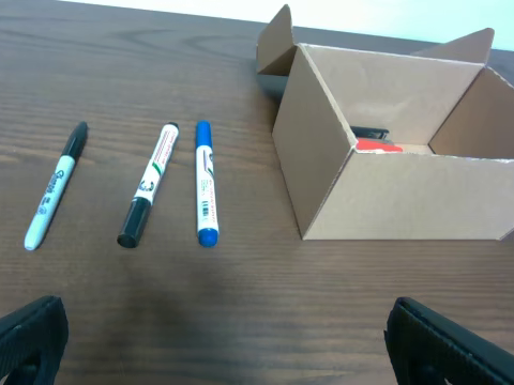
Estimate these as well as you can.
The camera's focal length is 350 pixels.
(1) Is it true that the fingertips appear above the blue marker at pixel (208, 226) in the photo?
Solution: No
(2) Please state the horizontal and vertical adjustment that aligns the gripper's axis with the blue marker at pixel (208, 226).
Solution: Left 0.4 inches; down 2.5 inches
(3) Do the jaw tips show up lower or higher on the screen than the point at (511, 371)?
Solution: Higher
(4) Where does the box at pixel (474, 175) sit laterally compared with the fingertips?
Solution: Right 6.7 inches
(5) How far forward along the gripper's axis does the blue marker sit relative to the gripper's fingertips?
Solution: Approx. 5.9 inches
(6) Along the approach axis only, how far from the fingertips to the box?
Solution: Approx. 5.7 inches
